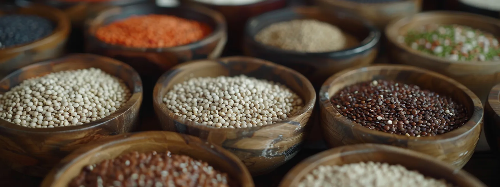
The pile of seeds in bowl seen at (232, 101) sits 37.4 cm from the camera.
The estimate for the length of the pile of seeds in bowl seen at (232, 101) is 10.4 cm.
